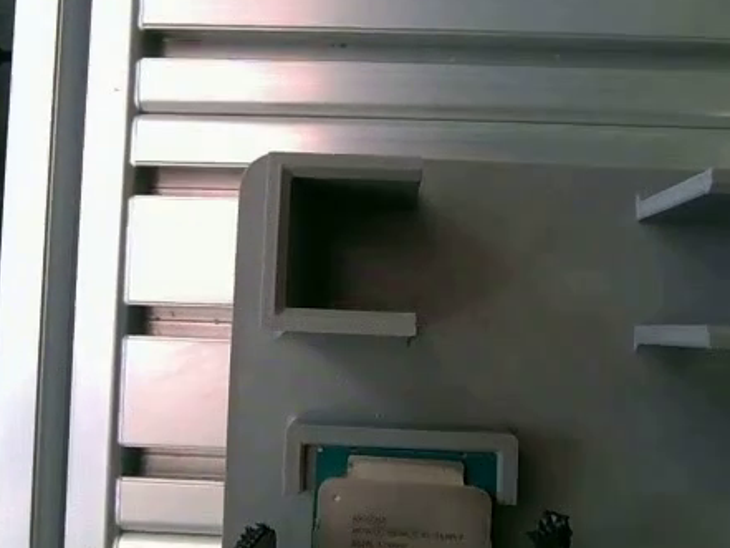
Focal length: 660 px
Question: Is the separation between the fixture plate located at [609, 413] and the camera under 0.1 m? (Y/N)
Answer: N

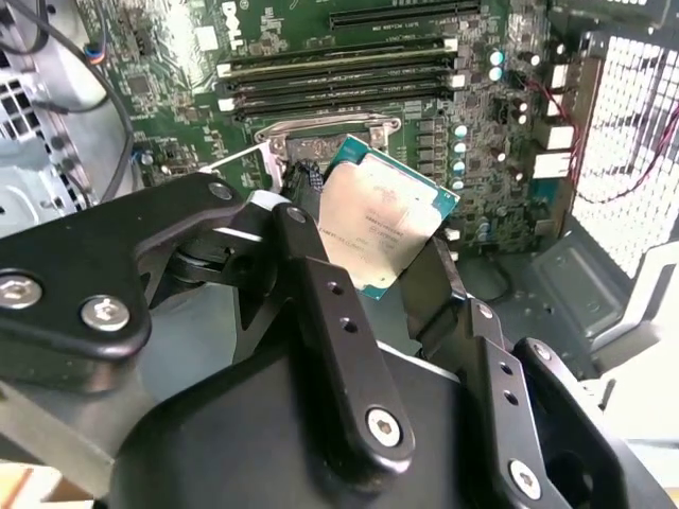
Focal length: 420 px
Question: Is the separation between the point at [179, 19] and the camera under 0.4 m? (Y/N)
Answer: Y

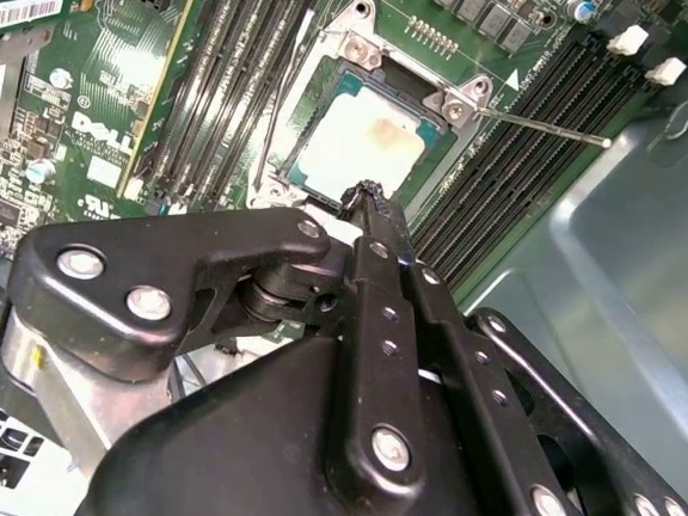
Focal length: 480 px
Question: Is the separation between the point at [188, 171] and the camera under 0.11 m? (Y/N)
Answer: N

